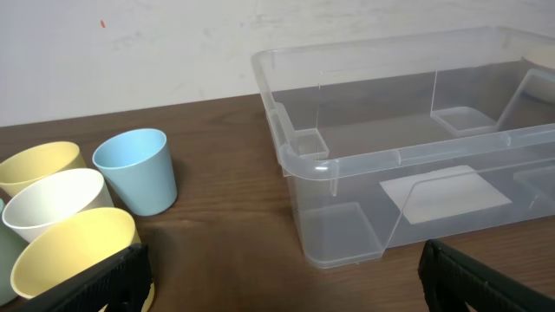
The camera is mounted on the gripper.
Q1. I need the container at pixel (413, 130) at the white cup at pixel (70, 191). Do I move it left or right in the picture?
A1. left

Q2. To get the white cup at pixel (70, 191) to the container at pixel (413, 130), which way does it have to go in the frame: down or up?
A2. up

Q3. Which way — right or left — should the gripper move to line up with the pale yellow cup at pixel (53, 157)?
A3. left

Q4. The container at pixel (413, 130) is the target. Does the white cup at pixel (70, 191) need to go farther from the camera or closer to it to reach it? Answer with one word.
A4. farther

